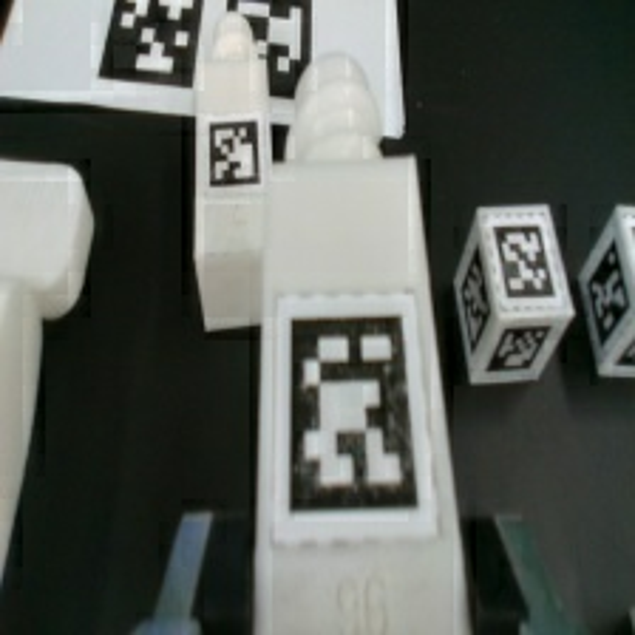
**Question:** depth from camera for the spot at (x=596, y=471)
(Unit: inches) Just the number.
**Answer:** 7.3

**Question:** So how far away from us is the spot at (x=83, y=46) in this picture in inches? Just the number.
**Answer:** 9.2

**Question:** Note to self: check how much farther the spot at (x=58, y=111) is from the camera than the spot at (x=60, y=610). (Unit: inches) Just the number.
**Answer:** 2.7

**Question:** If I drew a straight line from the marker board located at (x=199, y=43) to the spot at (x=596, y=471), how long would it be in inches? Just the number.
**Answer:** 8.7

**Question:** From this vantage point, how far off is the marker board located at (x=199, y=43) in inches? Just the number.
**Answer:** 9.5

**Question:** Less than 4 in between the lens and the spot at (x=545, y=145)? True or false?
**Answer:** false

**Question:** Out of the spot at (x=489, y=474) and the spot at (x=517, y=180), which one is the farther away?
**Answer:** spot at (x=517, y=180)

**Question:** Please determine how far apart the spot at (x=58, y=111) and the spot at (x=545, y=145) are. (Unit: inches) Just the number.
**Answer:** 9.8

